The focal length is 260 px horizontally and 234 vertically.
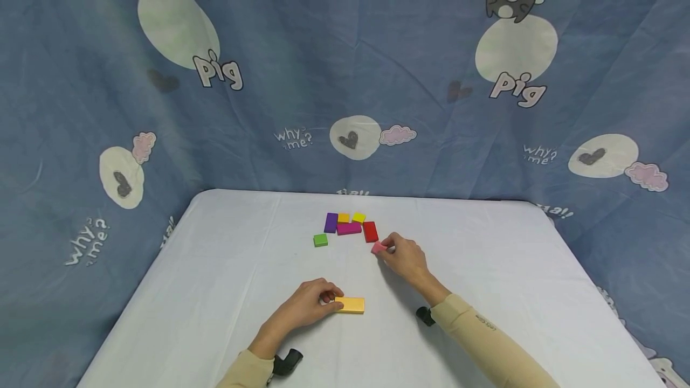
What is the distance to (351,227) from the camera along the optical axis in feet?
2.21

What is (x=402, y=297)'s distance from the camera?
21.37 inches

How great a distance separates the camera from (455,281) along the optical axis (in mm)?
586

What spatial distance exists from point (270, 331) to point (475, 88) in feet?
2.12

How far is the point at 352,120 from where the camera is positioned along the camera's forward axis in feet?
1.87

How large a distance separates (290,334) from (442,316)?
0.27 meters

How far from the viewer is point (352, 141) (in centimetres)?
61.2

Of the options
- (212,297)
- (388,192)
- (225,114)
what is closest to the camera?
(212,297)

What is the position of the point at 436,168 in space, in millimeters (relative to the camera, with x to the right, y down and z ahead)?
(227, -75, 713)

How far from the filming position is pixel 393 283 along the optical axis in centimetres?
56.5

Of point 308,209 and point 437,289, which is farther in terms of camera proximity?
point 308,209

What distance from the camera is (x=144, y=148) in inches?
21.83

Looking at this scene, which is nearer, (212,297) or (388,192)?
(212,297)

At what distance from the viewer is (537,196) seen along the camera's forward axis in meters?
0.75

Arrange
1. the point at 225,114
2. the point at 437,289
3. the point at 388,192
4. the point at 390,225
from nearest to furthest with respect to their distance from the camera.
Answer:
the point at 437,289 → the point at 225,114 → the point at 390,225 → the point at 388,192

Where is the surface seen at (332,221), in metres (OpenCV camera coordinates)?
(-0.054, 0.081, 0.676)

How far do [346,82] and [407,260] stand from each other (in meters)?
0.41

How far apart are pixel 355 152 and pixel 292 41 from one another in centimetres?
28.8

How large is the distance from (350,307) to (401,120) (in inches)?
18.17

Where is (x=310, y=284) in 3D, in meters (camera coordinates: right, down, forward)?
(-0.082, 0.189, 0.487)

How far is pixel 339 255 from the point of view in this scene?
61.2 cm

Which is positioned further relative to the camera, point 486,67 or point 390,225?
point 390,225

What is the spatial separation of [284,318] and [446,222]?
1.586 ft
